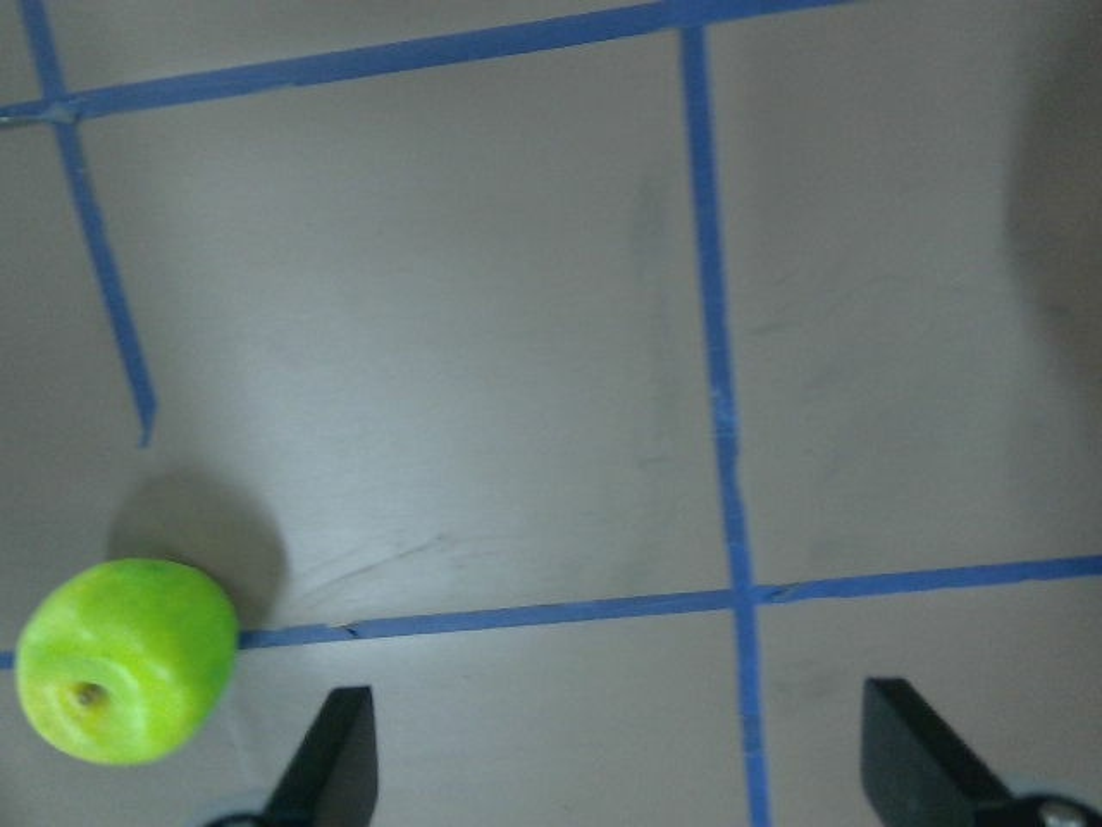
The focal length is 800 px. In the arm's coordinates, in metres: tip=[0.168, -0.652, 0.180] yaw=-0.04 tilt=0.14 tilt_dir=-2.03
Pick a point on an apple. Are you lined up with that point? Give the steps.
Apple: at (124, 655)
Going straight down, the gripper lands at: (607, 449)
Gap right in the picture: about -0.186 m
Gap up in the picture: about -0.064 m
Picture right, in the arm's axes = (cos(yaw), sin(yaw)) = (cos(-0.04), sin(-0.04)) = (0.999, -0.040)
Picture up, in the arm's axes = (-sin(yaw), cos(yaw)) = (0.040, 0.999)
Move = gap right * picture right + gap up * picture up = -0.186 * (0.999, -0.040) + (-0.064) * (0.040, 0.999) = (-0.188, -0.056) m
Target = tip + move = (0.168, -0.652) + (-0.188, -0.056) = (-0.020, -0.708) m
Length of the move = sqrt((-0.188)^2 + (-0.056)^2) = 0.196 m
Lined up (within 0.02 m)? 0.196 >= 0.02, so no
